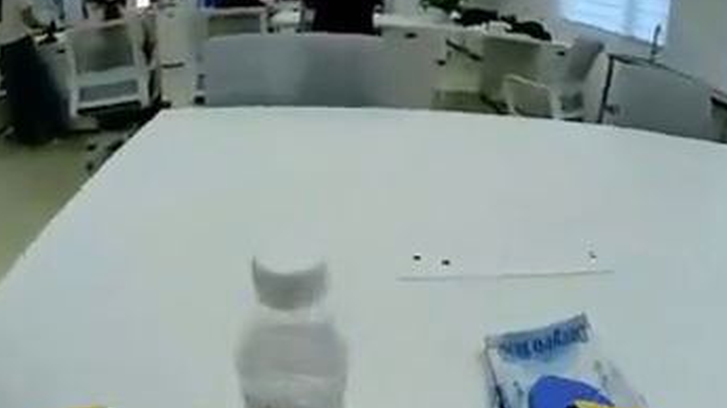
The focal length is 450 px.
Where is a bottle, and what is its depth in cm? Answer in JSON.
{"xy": [292, 349], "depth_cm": 18.5}
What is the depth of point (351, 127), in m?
0.868
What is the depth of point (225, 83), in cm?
103.5
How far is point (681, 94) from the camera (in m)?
1.202
